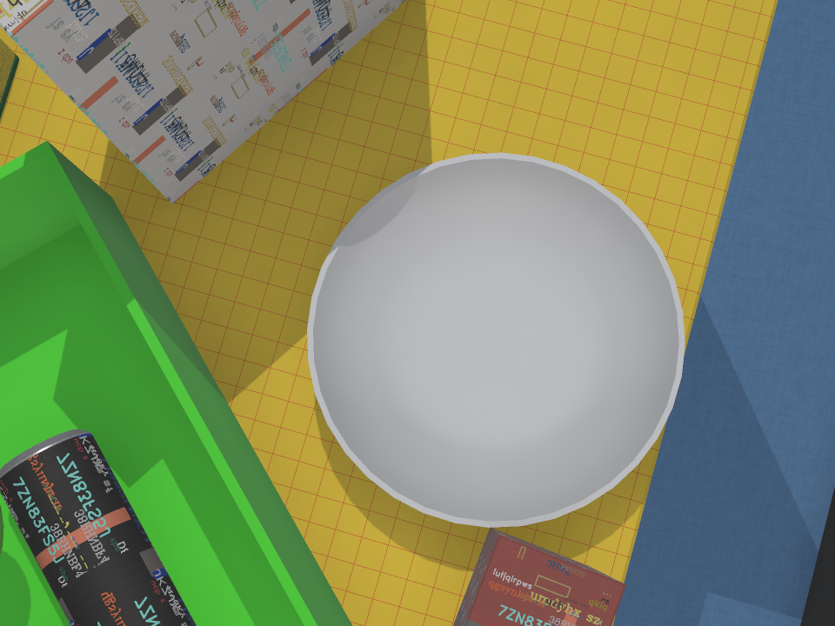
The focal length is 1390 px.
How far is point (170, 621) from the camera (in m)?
0.676
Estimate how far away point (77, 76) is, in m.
0.543
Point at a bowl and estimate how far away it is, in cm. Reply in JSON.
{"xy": [496, 340], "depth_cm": 73.2}
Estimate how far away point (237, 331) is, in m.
0.741
